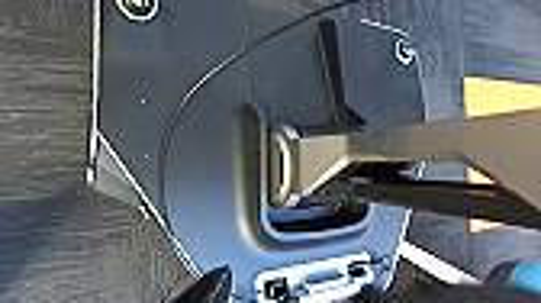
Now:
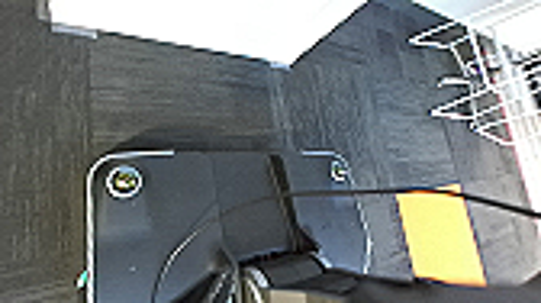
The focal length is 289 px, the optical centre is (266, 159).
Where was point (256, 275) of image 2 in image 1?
[286, 129]
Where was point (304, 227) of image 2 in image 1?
[352, 105]
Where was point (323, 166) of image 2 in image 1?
[385, 41]
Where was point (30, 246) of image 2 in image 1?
[56, 96]
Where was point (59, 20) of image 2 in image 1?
out of view
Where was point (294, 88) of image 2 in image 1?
out of view
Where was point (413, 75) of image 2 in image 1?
out of view
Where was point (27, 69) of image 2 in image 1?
out of view
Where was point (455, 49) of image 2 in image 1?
out of view
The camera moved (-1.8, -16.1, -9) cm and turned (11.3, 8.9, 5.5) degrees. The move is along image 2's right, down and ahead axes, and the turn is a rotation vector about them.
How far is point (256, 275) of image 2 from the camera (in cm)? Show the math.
In image 1: (286, 129)
Lens distortion: small
Without the rotation = (286, 129) rotated by (-11.3, -8.9, -5.5) degrees = (241, 187)
Parallax in y = 187 − 275 = -88 px
Pixels from centre = 187 − 159 = 28 px
Depth = (focal length × move down − pixels from centre × move ahead) / parallax = (289 × (-16.1) − 28 × (-9)) / (-88) = (-4652.9 − (-252)) / (-88) = -4400.9 / (-88) = 50.0 cm
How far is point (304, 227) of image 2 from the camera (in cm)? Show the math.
In image 1: (352, 105)
Lens distortion: small
Without the rotation = (352, 105) rotated by (-11.3, -8.9, -5.5) degrees = (301, 158)
Parallax in y = 158 − 227 = -69 px
Pixels from centre = 158 − 159 = -1 px
Depth = (focal length × move down − pixels from centre × move ahead) / parallax = (289 × (-16.1) − (-1) × (-9)) / (-69) = (-4652.9 − 9) / (-69) = -4661.9 / (-69) = 67.6 cm
